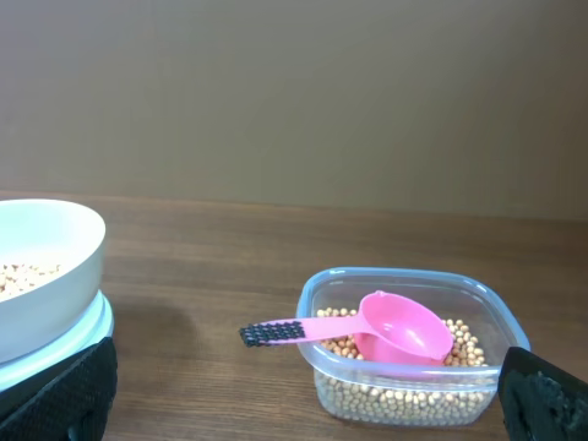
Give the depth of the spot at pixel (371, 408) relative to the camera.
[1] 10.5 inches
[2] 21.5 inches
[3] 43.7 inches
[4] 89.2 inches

1

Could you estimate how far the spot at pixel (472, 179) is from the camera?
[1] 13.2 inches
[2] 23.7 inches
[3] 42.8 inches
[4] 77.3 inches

2

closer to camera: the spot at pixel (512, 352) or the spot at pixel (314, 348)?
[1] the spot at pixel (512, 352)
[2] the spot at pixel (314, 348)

1

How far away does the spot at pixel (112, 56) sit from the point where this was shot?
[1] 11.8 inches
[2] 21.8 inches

2

